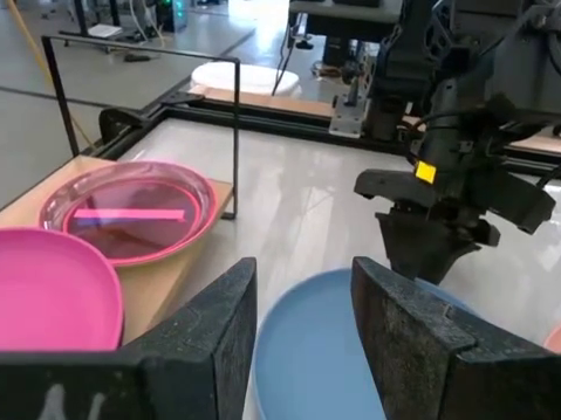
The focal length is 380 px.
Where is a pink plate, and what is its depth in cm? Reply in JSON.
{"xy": [135, 206], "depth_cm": 36.4}
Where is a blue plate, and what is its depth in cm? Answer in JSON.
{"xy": [314, 385], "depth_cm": 28.1}
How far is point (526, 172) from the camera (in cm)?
56.8
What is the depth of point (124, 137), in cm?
56.3
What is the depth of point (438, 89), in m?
0.317
